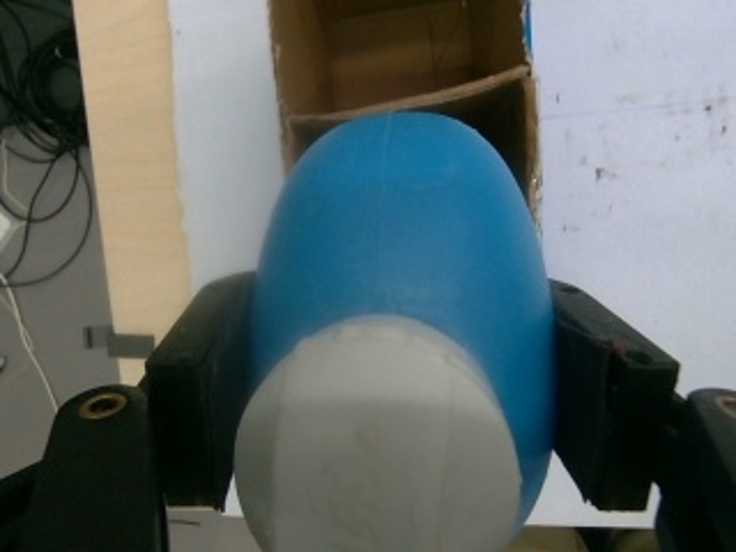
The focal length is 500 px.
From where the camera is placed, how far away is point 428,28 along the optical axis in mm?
342

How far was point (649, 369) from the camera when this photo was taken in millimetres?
71

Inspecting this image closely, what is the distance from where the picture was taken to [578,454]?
8.2 cm

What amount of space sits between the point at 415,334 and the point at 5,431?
5.015 feet

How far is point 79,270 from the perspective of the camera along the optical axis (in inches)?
44.74

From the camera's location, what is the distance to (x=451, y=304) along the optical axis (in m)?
0.077

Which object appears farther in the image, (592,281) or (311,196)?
(592,281)

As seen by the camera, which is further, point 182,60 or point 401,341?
point 182,60

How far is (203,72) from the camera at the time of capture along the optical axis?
0.372m

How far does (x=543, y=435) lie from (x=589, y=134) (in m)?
0.310

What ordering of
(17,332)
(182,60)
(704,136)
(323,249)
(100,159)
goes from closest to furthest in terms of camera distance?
1. (323,249)
2. (704,136)
3. (182,60)
4. (100,159)
5. (17,332)

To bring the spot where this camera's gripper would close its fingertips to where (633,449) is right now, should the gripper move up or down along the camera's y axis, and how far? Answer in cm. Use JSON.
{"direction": "down", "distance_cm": 1.8}

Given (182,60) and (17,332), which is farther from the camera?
(17,332)

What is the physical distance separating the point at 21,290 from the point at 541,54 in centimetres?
127.3

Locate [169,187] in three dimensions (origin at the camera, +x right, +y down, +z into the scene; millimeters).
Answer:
(-163, -72, 398)

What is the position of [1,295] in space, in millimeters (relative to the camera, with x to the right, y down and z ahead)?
(-902, 48, 1167)

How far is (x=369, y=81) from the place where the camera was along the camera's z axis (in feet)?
1.149

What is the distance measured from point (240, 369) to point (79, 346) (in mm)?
1282

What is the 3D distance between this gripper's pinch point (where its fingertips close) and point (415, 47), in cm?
28.5

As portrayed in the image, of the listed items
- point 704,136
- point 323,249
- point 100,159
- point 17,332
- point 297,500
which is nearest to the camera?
point 297,500

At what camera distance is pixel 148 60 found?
38.6cm

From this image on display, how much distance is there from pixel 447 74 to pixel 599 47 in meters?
0.099

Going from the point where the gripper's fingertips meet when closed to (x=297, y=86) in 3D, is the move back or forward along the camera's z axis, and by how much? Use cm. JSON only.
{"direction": "forward", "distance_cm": 11.6}

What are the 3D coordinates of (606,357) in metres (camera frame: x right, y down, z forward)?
(0.035, 0.012, 0.076)

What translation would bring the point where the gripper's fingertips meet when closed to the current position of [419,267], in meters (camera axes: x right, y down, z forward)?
(0.005, -0.009, -0.036)

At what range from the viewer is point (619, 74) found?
33.7 centimetres

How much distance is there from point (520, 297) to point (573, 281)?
0.294 meters
